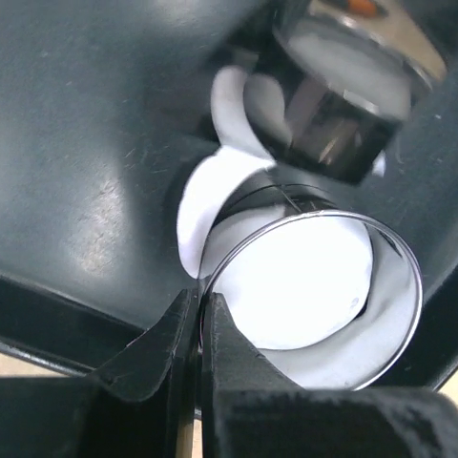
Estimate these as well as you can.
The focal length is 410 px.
Query: Give the horizontal offset in the image from the fingertips to the black tray at (6,157). Measure in millimeters.
Result: 70 mm to the left, roughly.
Query: side-to-side offset of the white round dumpling wrapper at (293,283) from fingertips
Measure in millimeters.
Result: Best guess: 33 mm to the right.
Query: How far ahead of the fingertips, along the approach axis, is the black tray at (6,157), in millimeters?
Result: Approx. 36 mm.
